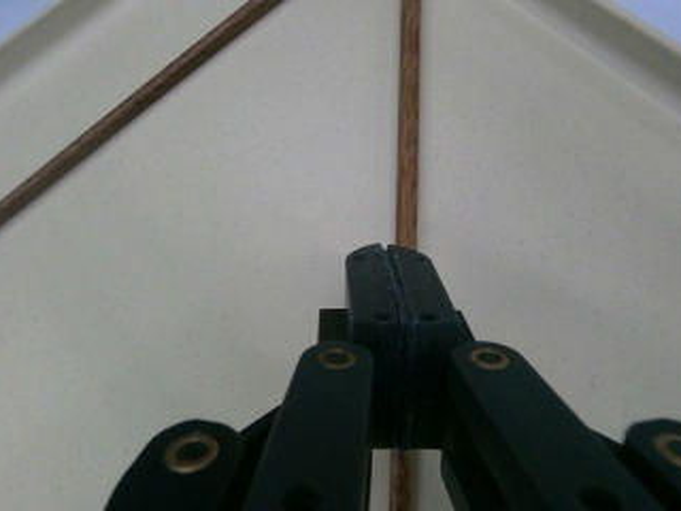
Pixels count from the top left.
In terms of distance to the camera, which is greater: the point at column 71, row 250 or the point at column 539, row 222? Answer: point at column 71, row 250
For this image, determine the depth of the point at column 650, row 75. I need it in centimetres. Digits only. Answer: 14.2
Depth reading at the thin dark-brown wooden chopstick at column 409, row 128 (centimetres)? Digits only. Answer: 15.3
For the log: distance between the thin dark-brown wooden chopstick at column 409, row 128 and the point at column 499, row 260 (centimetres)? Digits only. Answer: 5.2
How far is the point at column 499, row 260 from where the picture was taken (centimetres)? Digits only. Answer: 13.6
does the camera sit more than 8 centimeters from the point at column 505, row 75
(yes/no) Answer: yes
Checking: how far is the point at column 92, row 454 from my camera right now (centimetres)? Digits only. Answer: 13.8
